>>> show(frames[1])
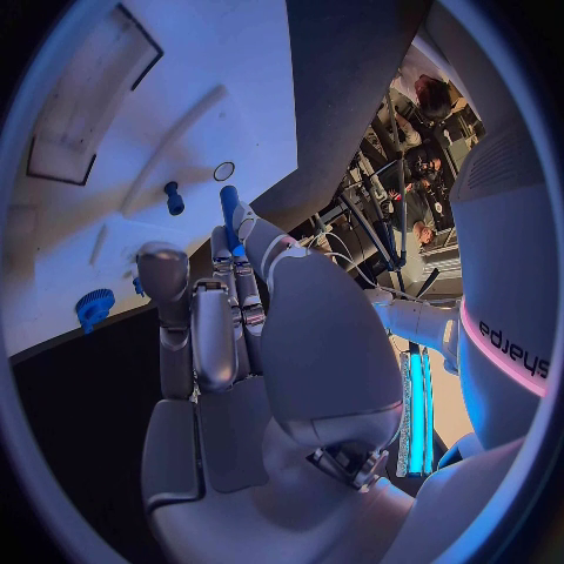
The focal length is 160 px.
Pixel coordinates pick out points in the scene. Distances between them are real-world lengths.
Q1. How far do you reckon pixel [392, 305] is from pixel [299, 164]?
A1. 39.7 centimeters

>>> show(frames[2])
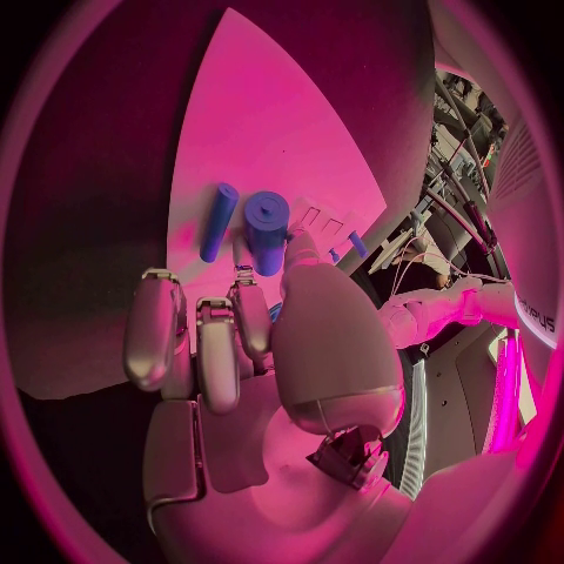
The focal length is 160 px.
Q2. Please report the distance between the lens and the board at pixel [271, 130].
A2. 8.1 centimeters

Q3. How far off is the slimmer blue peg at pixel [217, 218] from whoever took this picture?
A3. 9.1 centimeters

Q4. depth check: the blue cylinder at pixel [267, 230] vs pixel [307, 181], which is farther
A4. pixel [307, 181]

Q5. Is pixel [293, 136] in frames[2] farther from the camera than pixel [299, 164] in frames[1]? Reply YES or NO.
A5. NO

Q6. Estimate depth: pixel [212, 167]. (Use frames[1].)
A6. 12.0 centimeters

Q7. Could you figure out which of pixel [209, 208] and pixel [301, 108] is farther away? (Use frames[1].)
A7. pixel [209, 208]

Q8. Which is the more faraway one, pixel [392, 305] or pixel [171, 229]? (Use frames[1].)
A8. pixel [392, 305]

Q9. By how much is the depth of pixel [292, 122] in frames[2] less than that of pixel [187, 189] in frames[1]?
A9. 3.9 centimeters

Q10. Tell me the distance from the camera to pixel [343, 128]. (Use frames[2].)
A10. 10.2 centimeters

